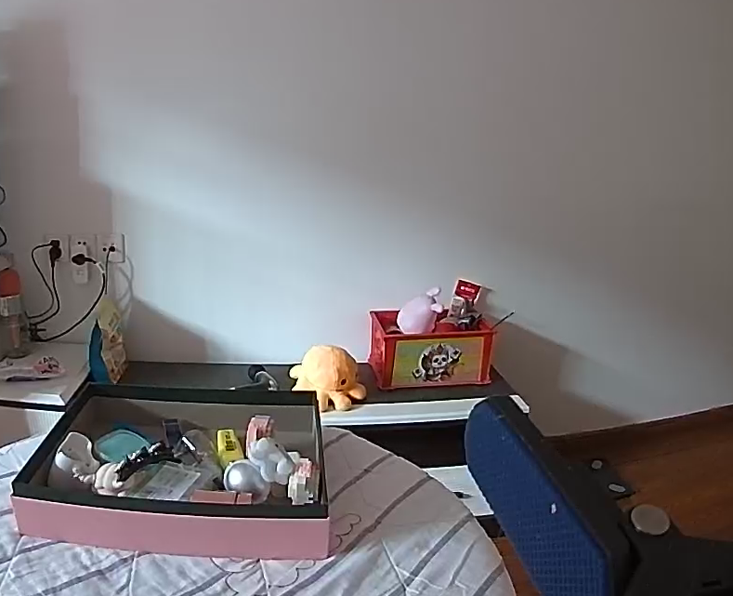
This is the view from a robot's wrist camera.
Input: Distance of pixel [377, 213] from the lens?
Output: 1.66 metres.
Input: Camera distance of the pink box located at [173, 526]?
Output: 0.44 metres.
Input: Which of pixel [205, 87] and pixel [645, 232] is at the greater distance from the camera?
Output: Pixel [645, 232].
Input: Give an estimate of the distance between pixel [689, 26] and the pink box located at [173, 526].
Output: 2.23 metres.
